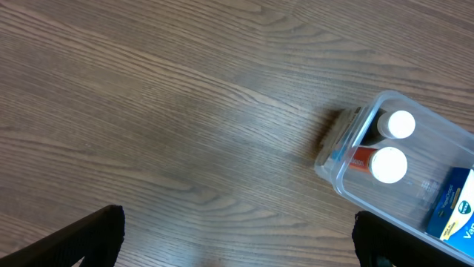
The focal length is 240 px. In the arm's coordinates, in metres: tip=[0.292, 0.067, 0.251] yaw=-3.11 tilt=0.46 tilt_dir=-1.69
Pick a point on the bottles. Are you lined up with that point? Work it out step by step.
Bottles: at (389, 165)
Going straight down, the gripper lands at: (224, 156)
Gap right in the picture: about 0.150 m
Gap up in the picture: about 0.006 m (measured in the arm's xy plane; from this camera angle, the point appears below the landing spot)
Picture right, in the arm's axes = (cos(yaw), sin(yaw)) = (cos(-3.11), sin(-3.11)) = (-1.000, -0.032)
Picture up, in the arm's axes = (-sin(yaw), cos(yaw)) = (0.032, -1.000)
Move = gap right * picture right + gap up * picture up = 0.150 * (-1.000, -0.032) + 0.006 * (0.032, -1.000) = (-0.150, -0.011) m
Target = tip + move = (0.292, 0.067) + (-0.150, -0.011) = (0.142, 0.056) m
Distance to move = sqrt((-0.150)^2 + (-0.011)^2) = 0.150 m
Lined up (within 0.02 m)? 0.150 >= 0.02, so no
